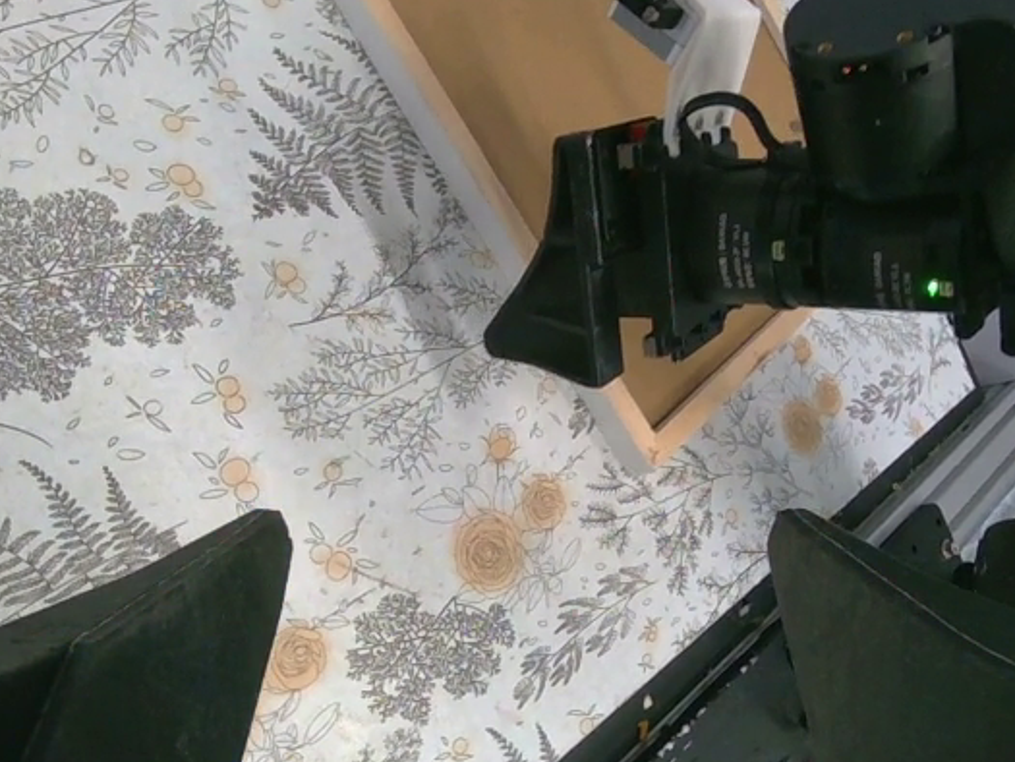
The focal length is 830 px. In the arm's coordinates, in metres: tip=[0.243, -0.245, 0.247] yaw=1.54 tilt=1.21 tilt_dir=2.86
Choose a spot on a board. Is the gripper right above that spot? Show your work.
Board: at (509, 66)
Where the gripper would land: (211, 582)
Gap right in the picture ≈ 0.129 m
Gap up in the picture ≈ 0.295 m
Picture right, in the arm's axes = (cos(yaw), sin(yaw)) = (cos(1.54), sin(1.54)) = (0.031, 1.000)
Picture up, in the arm's axes = (-sin(yaw), cos(yaw)) = (-1.000, 0.031)
Move = gap right · picture right + gap up · picture up = 0.129 · (0.031, 1.000) + 0.295 · (-1.000, 0.031) = (-0.291, 0.138) m
Goal = tip + move = (0.243, -0.245) + (-0.291, 0.138) = (-0.048, -0.107) m
Distance to move = √((-0.291)² + 0.138²) = 0.322 m
Lined up (within 0.02 m)? 0.322 ≥ 0.02, so no
